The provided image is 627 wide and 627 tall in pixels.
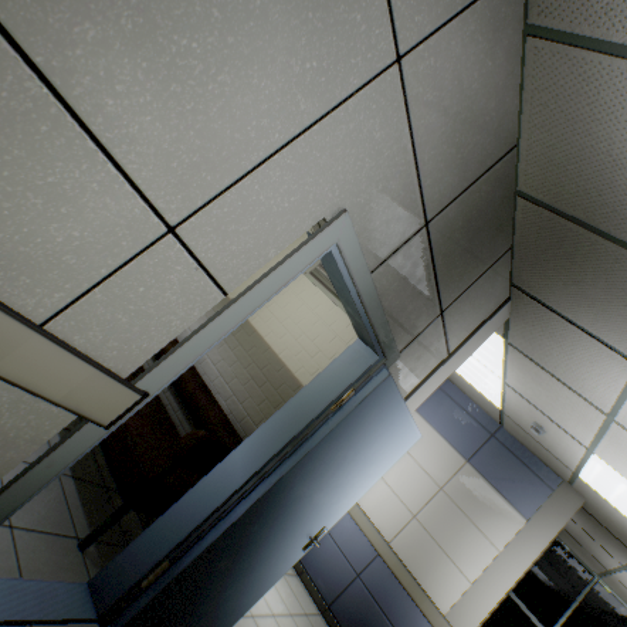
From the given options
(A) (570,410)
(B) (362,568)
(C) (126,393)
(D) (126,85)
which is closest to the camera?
(D) (126,85)

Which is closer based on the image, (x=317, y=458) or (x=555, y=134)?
(x=555, y=134)

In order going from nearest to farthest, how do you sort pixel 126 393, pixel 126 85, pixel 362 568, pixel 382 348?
pixel 126 85
pixel 126 393
pixel 382 348
pixel 362 568

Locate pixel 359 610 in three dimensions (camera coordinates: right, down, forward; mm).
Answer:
(569, 3553, 5921)

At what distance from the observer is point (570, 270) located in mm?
2744

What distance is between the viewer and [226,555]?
286cm

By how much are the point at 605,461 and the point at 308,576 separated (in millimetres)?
3904

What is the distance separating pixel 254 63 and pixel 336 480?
269cm

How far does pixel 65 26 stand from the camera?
0.95 meters

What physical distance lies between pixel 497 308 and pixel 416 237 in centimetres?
166

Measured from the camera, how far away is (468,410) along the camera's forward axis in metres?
6.62

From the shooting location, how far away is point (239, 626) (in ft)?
13.0

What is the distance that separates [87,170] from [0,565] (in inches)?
83.8

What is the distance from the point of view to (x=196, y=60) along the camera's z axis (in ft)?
3.77

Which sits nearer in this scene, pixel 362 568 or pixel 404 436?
pixel 404 436

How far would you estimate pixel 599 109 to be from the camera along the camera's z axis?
181 centimetres

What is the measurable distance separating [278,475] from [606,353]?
232 cm

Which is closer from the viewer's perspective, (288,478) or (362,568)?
(288,478)

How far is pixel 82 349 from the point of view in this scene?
59.5 inches

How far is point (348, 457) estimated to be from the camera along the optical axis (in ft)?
10.2

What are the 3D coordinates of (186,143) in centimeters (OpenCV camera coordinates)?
(-37, -49, 128)

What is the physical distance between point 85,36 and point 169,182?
0.43 metres

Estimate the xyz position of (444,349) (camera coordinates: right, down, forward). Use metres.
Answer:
(1.00, 0.26, 3.46)
